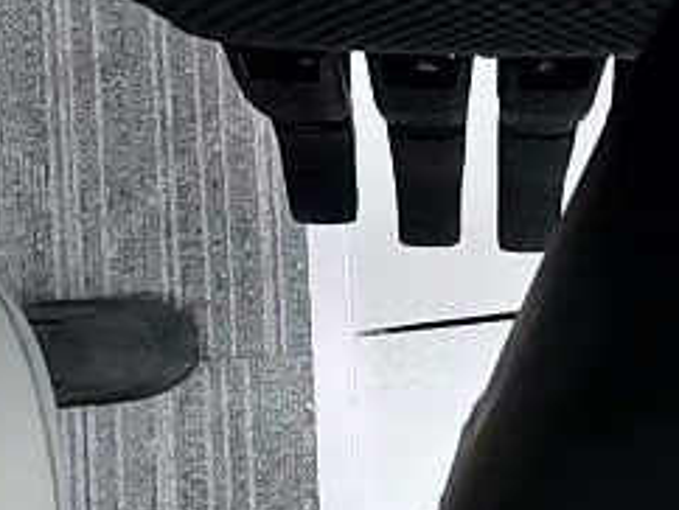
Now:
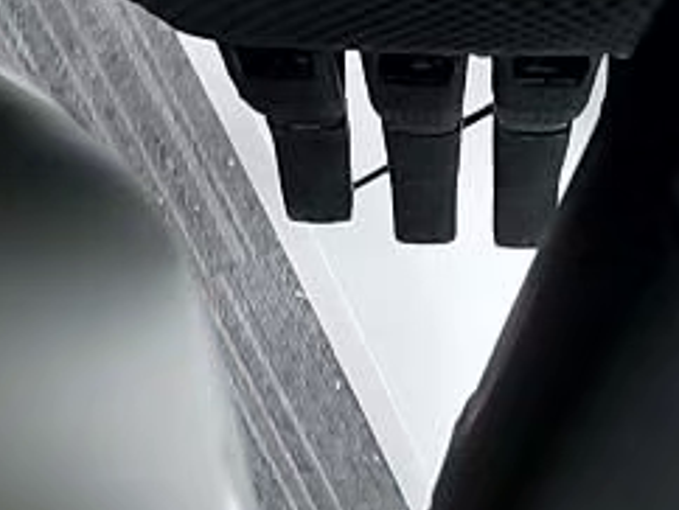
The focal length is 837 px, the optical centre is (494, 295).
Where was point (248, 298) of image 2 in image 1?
[253, 394]
